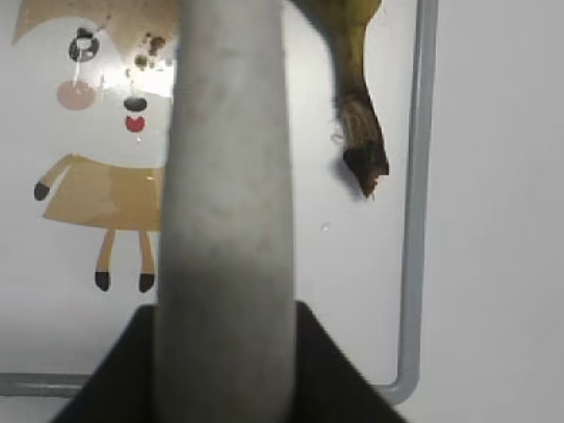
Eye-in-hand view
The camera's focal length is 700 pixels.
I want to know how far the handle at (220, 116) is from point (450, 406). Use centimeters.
23 centimeters

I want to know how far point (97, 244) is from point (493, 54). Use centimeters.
17 centimeters

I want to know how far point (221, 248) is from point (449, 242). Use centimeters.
21 centimeters

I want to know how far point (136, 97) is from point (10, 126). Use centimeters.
5 centimeters

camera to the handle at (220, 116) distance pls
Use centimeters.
9 centimeters

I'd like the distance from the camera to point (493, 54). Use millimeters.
285 millimeters

